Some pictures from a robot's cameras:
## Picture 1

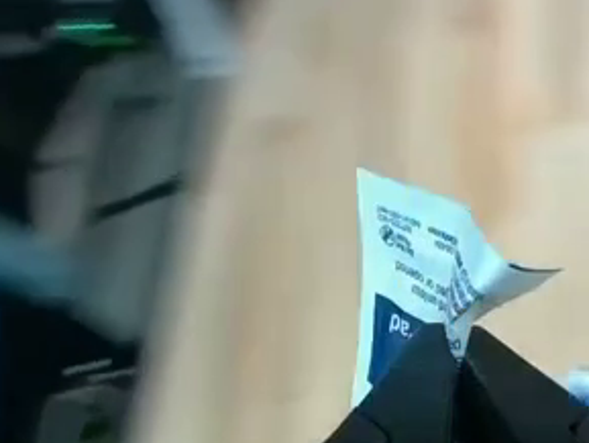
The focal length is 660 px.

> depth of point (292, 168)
18.7 inches
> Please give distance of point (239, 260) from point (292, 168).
2.9 inches
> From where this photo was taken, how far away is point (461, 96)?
15.5 inches
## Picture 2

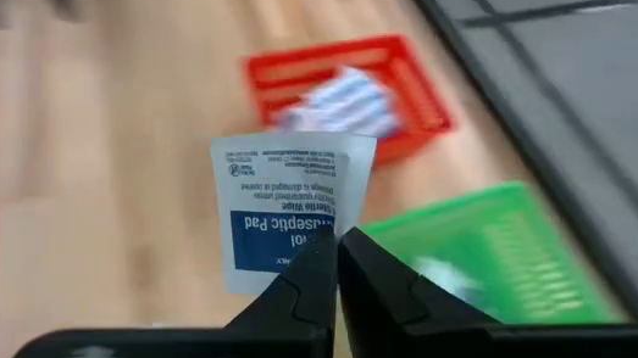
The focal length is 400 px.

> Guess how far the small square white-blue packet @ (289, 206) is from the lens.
4.2 inches
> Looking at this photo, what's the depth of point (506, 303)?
12.3 inches
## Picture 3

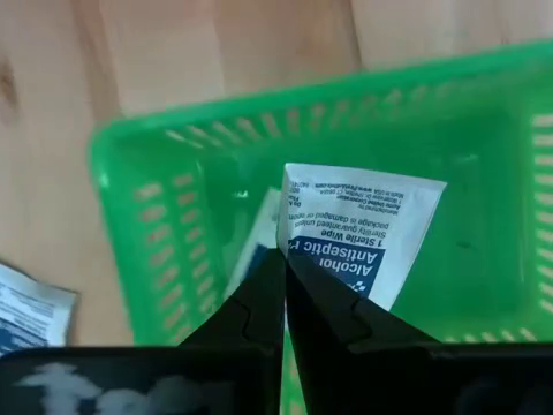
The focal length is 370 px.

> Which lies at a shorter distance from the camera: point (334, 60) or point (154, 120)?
point (154, 120)
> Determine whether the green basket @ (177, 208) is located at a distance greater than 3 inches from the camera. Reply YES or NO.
YES
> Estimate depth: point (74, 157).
6.1 inches
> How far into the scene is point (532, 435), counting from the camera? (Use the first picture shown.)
2.6 inches
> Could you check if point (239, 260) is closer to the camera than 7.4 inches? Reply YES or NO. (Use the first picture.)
NO
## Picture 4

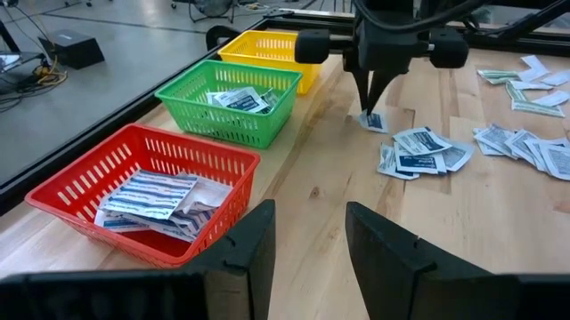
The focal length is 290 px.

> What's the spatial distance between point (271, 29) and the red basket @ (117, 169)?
21.0 inches
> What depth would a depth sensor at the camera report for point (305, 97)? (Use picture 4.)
17.3 inches
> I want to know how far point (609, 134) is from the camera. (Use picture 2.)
60.3 inches
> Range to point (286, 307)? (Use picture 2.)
2.5 inches
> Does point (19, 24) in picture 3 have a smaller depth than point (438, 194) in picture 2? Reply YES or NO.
YES
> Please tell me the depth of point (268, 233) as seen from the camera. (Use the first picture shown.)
18.1 inches
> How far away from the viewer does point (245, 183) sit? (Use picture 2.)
4.2 inches
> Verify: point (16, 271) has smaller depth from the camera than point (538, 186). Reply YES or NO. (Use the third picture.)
NO
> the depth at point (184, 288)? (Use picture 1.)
19.6 inches
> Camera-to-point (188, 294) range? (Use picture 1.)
19.3 inches
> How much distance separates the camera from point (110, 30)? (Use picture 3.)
5.7 inches
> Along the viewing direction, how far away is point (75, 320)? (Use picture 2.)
10.6 inches
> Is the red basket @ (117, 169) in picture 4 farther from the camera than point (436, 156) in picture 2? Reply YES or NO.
NO
